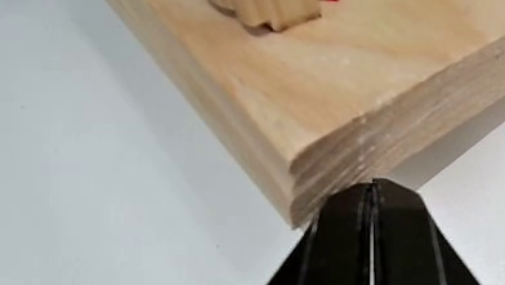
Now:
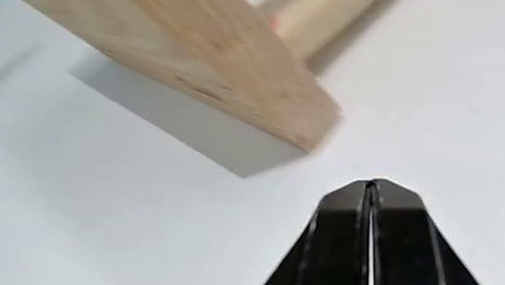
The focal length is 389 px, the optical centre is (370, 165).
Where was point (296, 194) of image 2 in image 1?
hidden
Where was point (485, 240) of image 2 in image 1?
out of view
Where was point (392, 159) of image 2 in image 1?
out of view
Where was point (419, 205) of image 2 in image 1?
on the gripper
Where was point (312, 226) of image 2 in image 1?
on the gripper
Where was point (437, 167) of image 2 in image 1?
out of view
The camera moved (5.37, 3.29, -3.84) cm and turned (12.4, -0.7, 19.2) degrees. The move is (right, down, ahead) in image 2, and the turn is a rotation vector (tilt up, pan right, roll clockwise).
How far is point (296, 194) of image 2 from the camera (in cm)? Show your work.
Same point in image 1: hidden, so can't triangulate
Depth ≈ 16.2 cm
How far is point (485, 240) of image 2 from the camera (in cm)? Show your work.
Same point in image 1: out of view, so can't triangulate
Depth ≈ 12.5 cm
